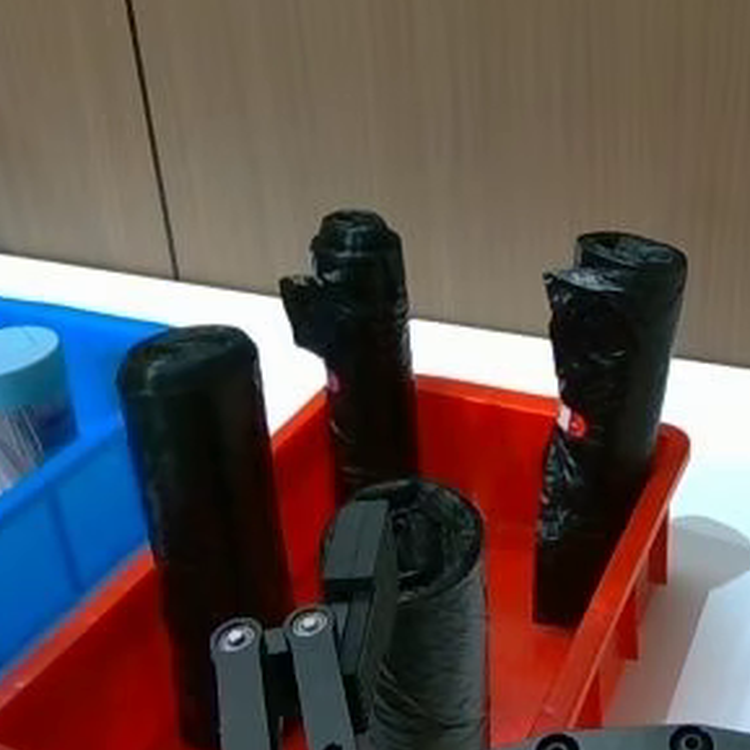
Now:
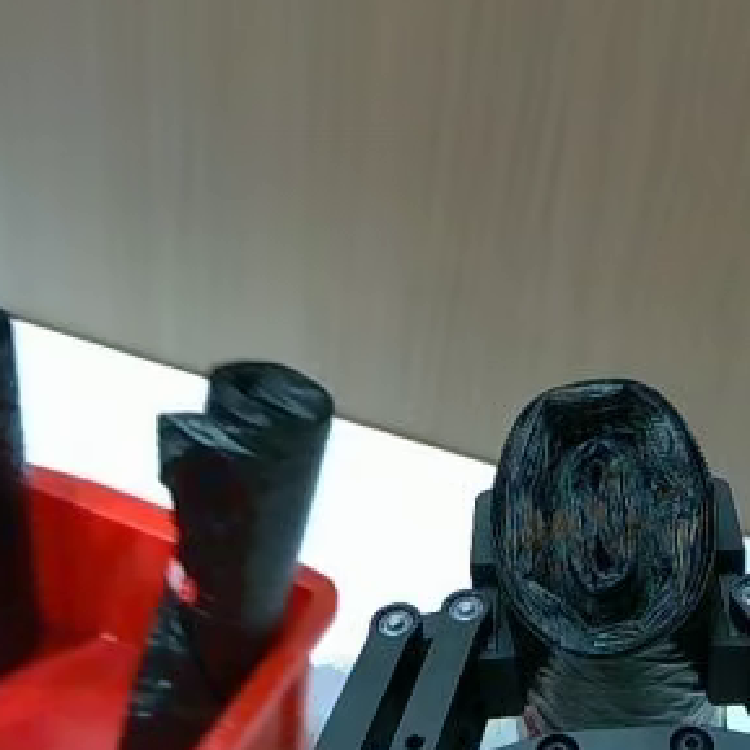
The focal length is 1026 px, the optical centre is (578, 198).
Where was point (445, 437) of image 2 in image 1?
[710, 351]
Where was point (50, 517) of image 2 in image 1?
[432, 412]
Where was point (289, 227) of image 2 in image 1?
[552, 180]
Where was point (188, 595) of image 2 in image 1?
[578, 430]
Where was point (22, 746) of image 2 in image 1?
hidden
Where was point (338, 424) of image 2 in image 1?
hidden
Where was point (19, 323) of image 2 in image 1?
hidden
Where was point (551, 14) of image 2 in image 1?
out of view
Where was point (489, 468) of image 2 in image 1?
out of view
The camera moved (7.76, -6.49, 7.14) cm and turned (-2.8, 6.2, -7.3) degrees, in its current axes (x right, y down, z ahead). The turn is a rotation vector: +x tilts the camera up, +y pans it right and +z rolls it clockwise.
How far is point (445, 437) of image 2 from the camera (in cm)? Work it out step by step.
In image 1: (710, 351)
Lens distortion: small
Corrected for the turn = (710, 351) rotated by (2.8, -6.2, 7.3) degrees = (581, 308)
Disparity in x = 581 - 445 = 136 px
Pixels from centre = 581 - 578 = 3 px
Depth = (focal length * move right - pixels from centre * move ahead) / disparity = (1026 * 7.76 - 3 * 7.14) / 136 = (7961.76 - 21.42) / 136 = 7940.34 / 136 = 58.4 cm
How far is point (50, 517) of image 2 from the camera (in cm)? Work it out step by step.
In image 1: (432, 412)
Lens distortion: small
Corrected for the turn = (432, 412) rotated by (2.8, -6.2, 7.3) degrees = (295, 337)
Disparity in x = 295 - 50 = 245 px
Pixels from centre = 295 - 578 = -283 px
Depth = (focal length * move right - pixels from centre * move ahead) / disparity = (1026 * 7.76 - (-283) * 7.14) / 245 = (7961.76 - (-2020.62)) / 245 = 9982.38 / 245 = 40.7 cm
